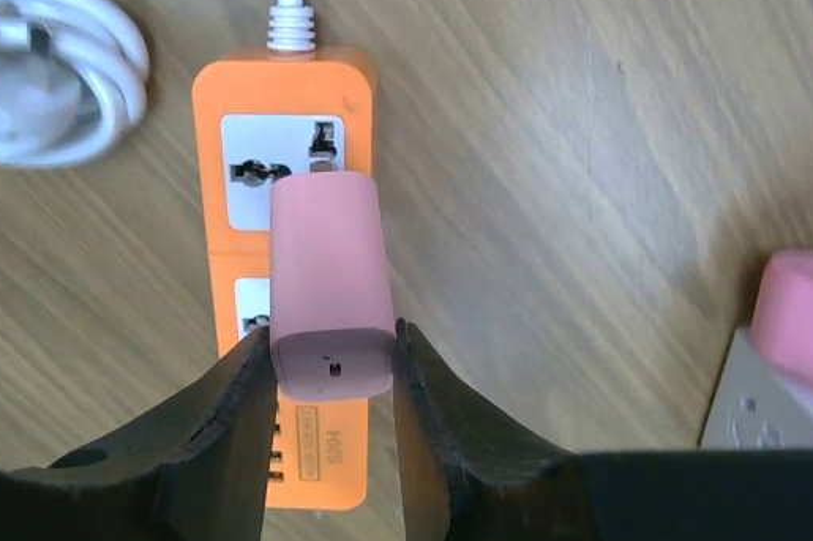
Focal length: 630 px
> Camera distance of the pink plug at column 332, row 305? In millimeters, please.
About 135 millimeters from the camera.
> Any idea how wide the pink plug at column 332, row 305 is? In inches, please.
1.0 inches, roughly.
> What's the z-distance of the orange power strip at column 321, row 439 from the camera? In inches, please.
Depth: 8.3 inches.
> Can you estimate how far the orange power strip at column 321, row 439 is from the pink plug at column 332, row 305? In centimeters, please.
About 9.1 centimeters apart.
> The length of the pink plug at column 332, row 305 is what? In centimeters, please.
Estimated 5.5 centimeters.
